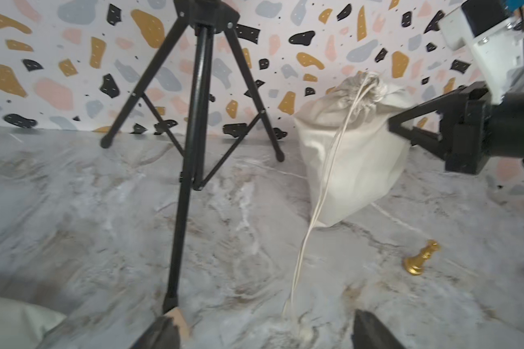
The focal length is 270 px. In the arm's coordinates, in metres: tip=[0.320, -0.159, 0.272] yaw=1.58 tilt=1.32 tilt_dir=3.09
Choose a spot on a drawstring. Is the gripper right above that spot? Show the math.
Drawstring: pixel (324, 193)
Where the gripper would land: below the picture
Gap right in the picture ~ 0.123 m
Gap up in the picture ~ 0.240 m
Picture right, in the arm's axes = (cos(yaw), sin(yaw)) = (cos(1.58), sin(1.58)) = (-0.009, 1.000)
Picture up, in the arm's axes = (-sin(yaw), cos(yaw)) = (-1.000, -0.009)
Move = gap right * picture right + gap up * picture up = 0.123 * (-0.009, 1.000) + 0.240 * (-1.000, -0.009) = (-0.241, 0.121) m
Target = tip + move = (0.320, -0.159) + (-0.241, 0.121) = (0.079, -0.038) m
Length of the move = sqrt((-0.241)**2 + 0.121**2) = 0.270 m
Lined up (within 0.02 m)? 0.270 >= 0.02, so no
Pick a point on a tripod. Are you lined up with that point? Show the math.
Tripod: pixel (197, 109)
Where the gripper would land: below the picture
Gap right in the picture ~ -0.060 m
Gap up in the picture ~ 0.212 m
Picture right, in the arm's axes = (cos(yaw), sin(yaw)) = (cos(1.58), sin(1.58)) = (-0.009, 1.000)
Picture up, in the arm's axes = (-sin(yaw), cos(yaw)) = (-1.000, -0.009)
Move = gap right * picture right + gap up * picture up = -0.060 * (-0.009, 1.000) + 0.212 * (-1.000, -0.009) = (-0.211, -0.062) m
Target = tip + move = (0.320, -0.159) + (-0.211, -0.062) = (0.109, -0.221) m
Length of the move = sqrt((-0.211)**2 + (-0.062)**2) = 0.220 m
Lined up (within 0.02 m)? 0.220 >= 0.02, so no
